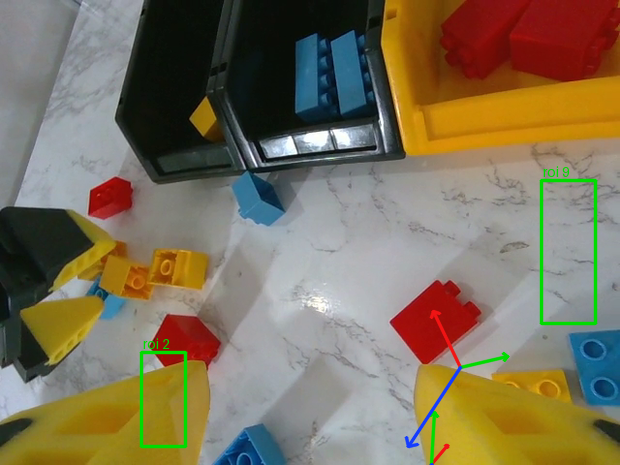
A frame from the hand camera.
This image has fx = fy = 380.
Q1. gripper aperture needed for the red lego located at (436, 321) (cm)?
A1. Something like 3.9 cm.

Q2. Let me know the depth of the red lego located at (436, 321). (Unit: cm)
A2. Looks like 21.2 cm.

